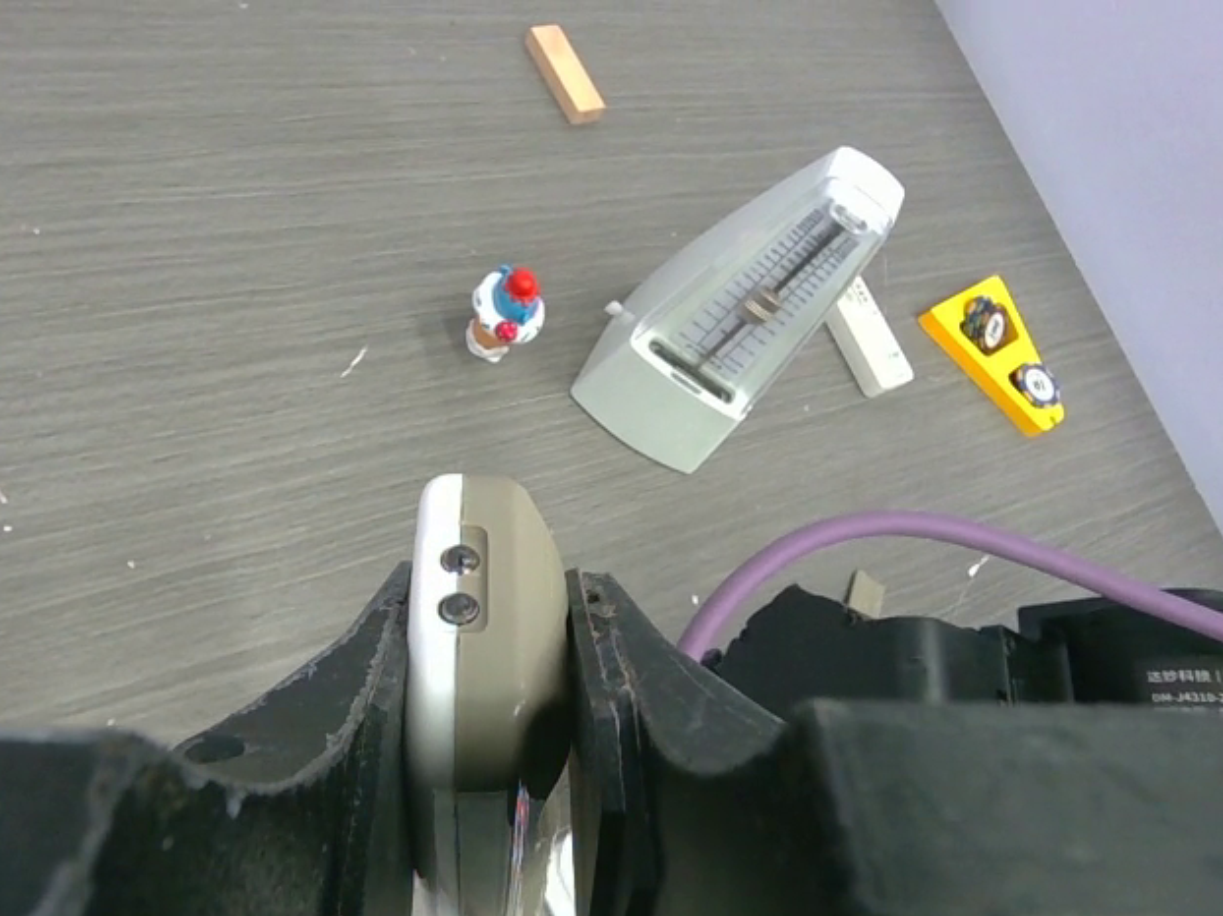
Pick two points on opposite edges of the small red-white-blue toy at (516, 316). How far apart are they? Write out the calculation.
Physical span ≈ 3.9 cm
Endpoints: (474, 310), (544, 321)
Span in the image = √((544 − 474)² + (321 − 310)²) = 71 px
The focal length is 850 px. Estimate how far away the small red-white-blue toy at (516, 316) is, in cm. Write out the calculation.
Distance from the camera = focal length × physical span ÷ span in the image = 850 × 3.9 ÷ 71 = 46.7 cm
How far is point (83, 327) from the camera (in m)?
0.433
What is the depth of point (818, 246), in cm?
39.1
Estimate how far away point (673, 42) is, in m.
0.671
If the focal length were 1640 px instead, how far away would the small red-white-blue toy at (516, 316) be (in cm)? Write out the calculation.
Distance from the camera = focal length × physical span ÷ span in the image = 1640 × 3.9 ÷ 71 = 90.1 cm
